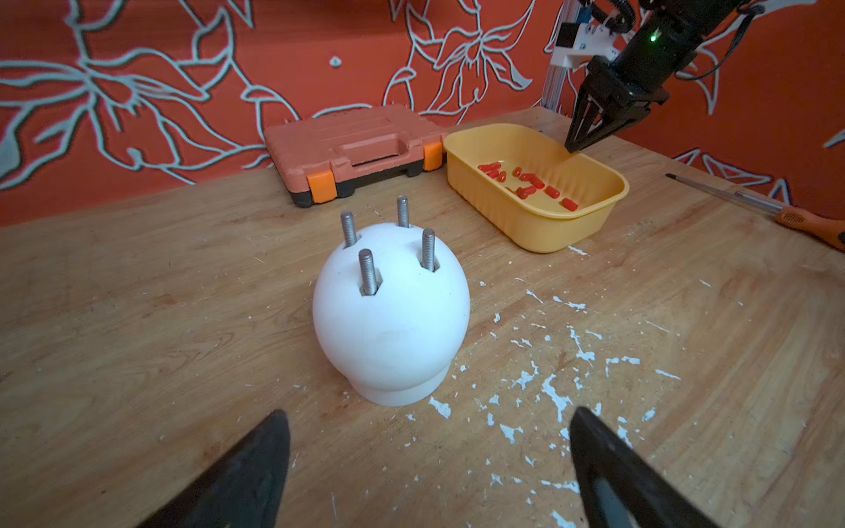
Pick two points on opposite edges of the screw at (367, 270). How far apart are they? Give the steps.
Real span: about 2.8 cm
Edges: (364, 249), (371, 295)
Apparent span = sqrt((371 - 364)^2 + (295 - 249)^2) = 47 px
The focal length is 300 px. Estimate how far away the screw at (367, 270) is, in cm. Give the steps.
Distance = focal length * real span / apparent span = 300 * 2.8 / 47 = 17.9 cm
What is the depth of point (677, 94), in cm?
60.6
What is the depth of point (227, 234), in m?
0.383
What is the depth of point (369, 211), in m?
0.425
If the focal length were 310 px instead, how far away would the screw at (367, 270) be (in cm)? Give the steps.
Distance = focal length * real span / apparent span = 310 * 2.8 / 47 = 18.5 cm
